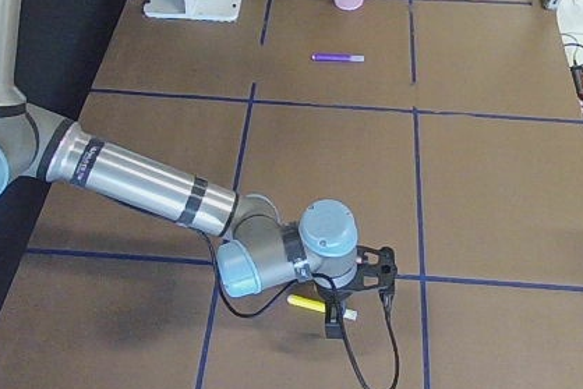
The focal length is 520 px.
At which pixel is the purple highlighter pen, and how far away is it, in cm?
(342, 57), 132.7 cm
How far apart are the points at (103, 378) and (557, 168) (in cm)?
100.4
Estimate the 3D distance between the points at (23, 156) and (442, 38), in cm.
105.4
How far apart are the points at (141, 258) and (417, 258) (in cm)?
55.2
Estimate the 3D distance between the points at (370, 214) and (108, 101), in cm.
68.9
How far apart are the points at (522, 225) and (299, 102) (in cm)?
56.8
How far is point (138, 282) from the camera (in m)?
1.002
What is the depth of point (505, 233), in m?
1.060
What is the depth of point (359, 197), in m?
1.109
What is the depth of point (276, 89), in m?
1.271
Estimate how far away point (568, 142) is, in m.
1.186
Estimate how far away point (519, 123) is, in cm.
122.2
